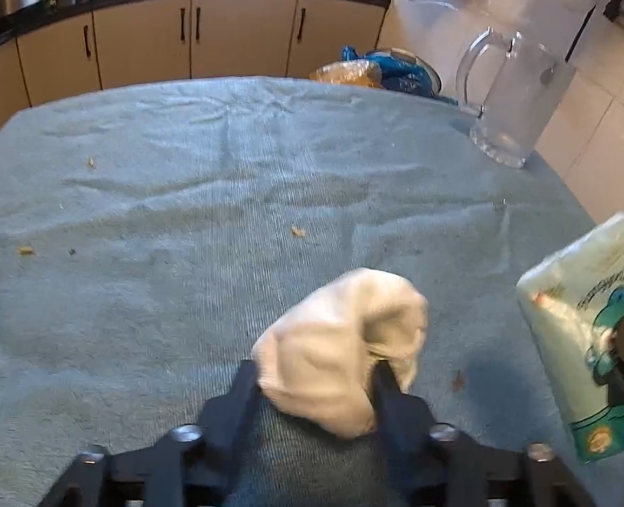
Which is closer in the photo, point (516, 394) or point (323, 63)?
point (516, 394)

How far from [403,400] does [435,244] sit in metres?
0.145

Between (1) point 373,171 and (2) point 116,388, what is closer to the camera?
(2) point 116,388

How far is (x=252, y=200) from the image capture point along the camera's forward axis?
20.9cm

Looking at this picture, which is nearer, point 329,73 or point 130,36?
point 329,73

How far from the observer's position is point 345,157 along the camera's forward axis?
0.852 feet

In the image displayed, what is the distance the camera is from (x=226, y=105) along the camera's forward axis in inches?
11.43

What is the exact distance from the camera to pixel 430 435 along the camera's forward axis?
0.071 meters

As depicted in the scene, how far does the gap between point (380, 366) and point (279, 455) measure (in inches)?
2.32

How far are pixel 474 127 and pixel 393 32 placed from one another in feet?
2.983

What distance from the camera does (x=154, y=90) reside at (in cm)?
30.1

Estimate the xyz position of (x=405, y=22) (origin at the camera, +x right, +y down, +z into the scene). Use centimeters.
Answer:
(30.9, -79.2, 89.8)

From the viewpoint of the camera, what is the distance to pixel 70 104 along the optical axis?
27.5 cm

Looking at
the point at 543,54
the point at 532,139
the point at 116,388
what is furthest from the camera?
the point at 532,139

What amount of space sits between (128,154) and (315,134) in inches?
6.13

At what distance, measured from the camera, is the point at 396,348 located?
0.357 feet

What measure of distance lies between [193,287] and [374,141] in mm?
209

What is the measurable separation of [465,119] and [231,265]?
1.235 feet

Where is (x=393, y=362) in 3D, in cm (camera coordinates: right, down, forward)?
(2.8, 3.7, 10.8)

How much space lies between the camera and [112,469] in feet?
0.189

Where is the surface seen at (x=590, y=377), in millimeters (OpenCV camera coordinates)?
(91, 37, 73)

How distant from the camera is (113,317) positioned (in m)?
0.141

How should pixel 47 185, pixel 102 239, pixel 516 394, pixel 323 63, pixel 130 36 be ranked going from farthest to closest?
pixel 323 63
pixel 130 36
pixel 47 185
pixel 102 239
pixel 516 394
